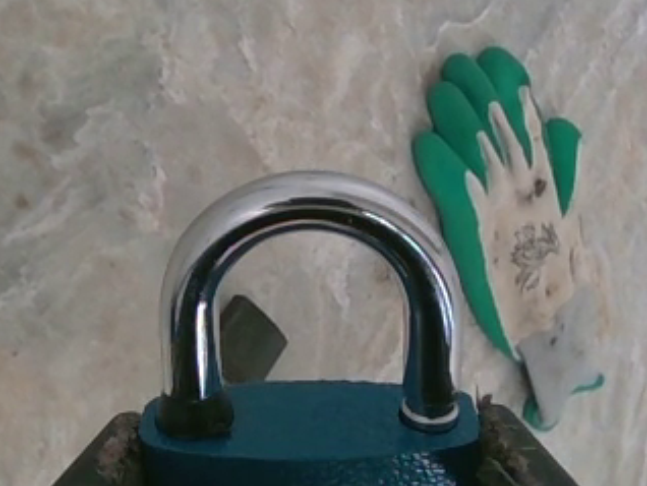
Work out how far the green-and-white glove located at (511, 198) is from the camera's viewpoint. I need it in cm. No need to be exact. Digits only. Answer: 43
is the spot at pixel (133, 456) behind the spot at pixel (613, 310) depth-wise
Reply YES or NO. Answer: NO
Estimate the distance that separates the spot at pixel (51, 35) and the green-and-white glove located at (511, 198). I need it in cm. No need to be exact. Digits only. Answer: 26
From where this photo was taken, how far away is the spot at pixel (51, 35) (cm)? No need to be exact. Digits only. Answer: 27
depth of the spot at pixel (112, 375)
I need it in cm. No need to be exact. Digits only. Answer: 29
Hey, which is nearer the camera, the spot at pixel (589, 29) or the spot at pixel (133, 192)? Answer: spot at pixel (133, 192)
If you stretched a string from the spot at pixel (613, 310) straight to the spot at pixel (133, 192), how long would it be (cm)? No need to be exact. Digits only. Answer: 38
